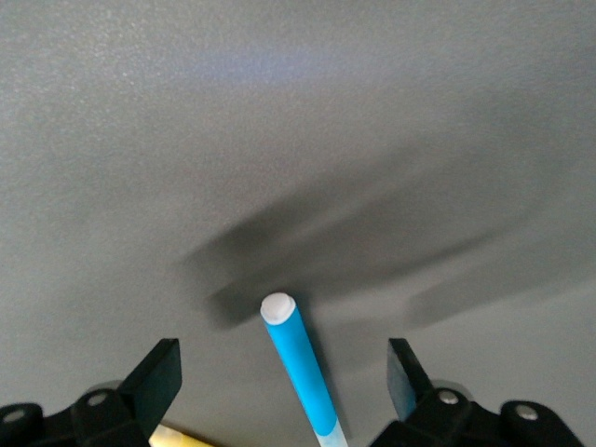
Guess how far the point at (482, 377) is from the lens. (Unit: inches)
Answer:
7.3 in
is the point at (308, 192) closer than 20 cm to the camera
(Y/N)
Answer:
Y
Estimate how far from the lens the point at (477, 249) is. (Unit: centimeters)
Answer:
14.2 cm
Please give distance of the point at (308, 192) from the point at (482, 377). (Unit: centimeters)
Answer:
14.2 cm
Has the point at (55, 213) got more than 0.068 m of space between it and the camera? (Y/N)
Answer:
Y
